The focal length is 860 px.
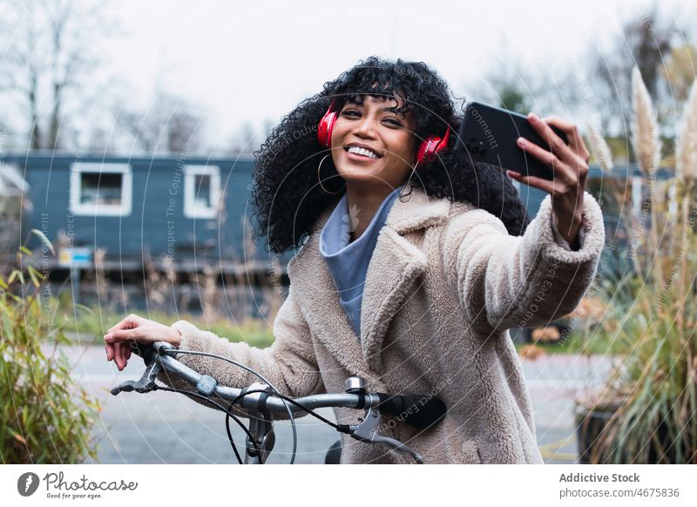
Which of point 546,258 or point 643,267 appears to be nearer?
point 546,258

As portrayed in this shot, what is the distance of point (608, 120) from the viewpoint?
3.09 m

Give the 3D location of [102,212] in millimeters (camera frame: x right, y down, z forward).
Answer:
(-1511, -249, 5262)

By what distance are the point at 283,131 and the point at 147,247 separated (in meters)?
5.77

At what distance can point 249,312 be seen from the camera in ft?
14.0

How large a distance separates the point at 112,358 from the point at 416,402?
21.2 inches

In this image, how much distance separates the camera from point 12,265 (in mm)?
3051

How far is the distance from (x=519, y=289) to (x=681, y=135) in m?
1.86

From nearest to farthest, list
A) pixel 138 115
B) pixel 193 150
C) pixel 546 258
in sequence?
1. pixel 546 258
2. pixel 138 115
3. pixel 193 150

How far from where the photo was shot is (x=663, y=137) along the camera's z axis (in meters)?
3.83

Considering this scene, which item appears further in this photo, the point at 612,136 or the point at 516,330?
the point at 612,136

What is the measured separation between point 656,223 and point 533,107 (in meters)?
1.43

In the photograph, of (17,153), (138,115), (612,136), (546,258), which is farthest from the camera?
(612,136)

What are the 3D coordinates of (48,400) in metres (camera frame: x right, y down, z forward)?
(-0.72, 0.35, 2.06)

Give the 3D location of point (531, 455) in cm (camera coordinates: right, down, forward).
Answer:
(32, 35, 151)

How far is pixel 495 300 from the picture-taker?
1251 millimetres

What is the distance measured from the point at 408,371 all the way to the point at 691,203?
6.47ft

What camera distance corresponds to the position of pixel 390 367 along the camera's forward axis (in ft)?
4.91

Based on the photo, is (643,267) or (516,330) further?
(643,267)

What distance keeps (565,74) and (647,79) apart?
1.73m

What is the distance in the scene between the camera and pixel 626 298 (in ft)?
11.3

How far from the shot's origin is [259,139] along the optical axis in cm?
182

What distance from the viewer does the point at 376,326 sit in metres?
1.44
